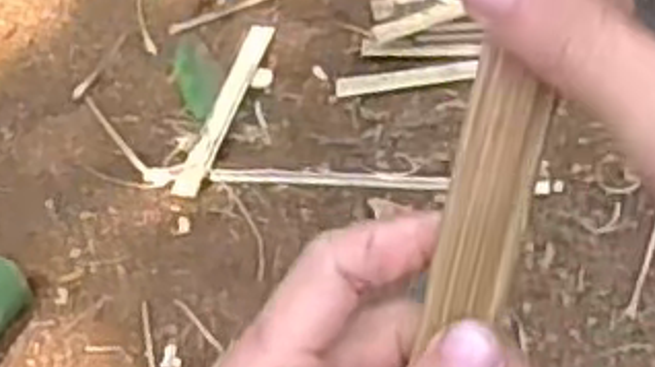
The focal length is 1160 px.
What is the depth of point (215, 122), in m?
1.215
